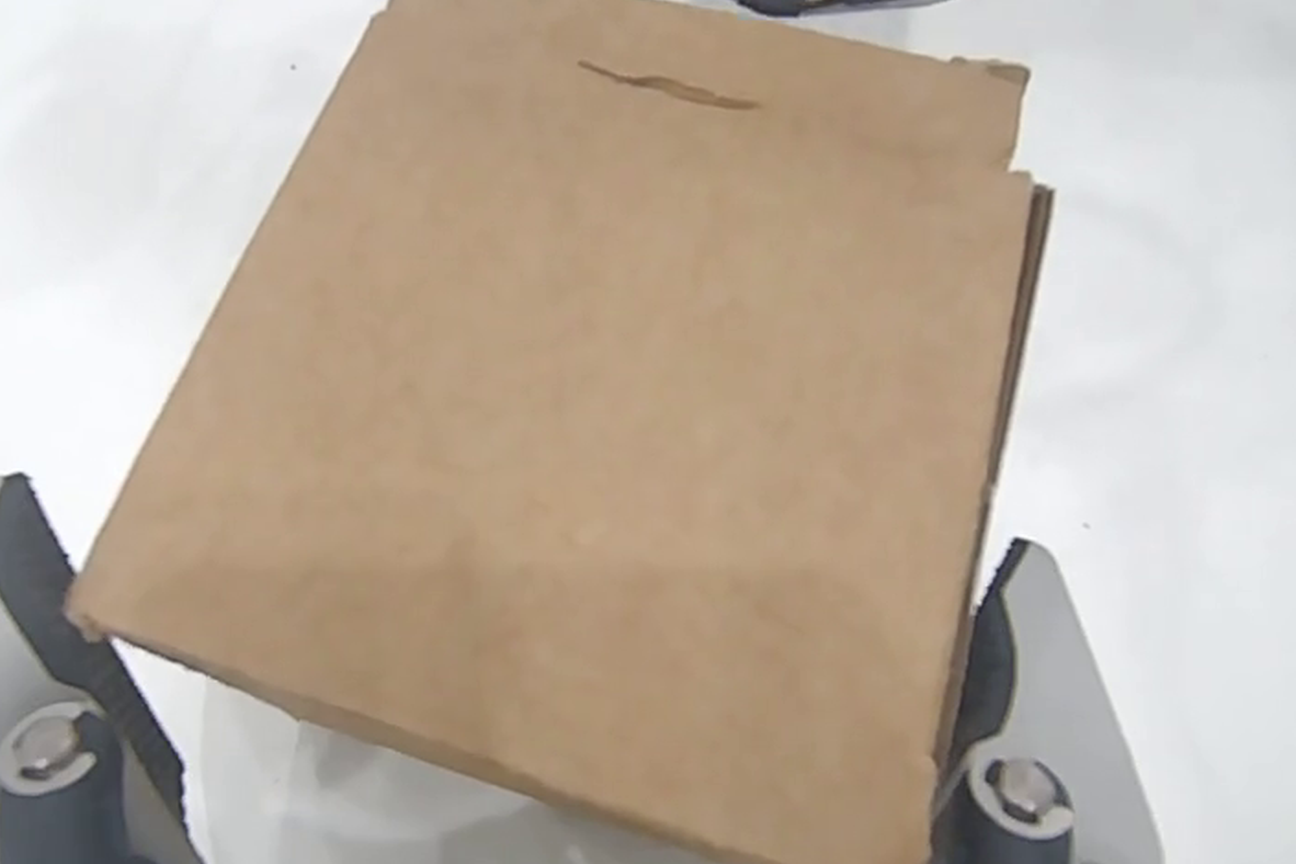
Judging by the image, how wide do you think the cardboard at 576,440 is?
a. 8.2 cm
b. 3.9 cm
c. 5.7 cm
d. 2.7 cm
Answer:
a. 8.2 cm
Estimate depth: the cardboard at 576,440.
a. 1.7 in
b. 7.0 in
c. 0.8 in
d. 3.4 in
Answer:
d. 3.4 in
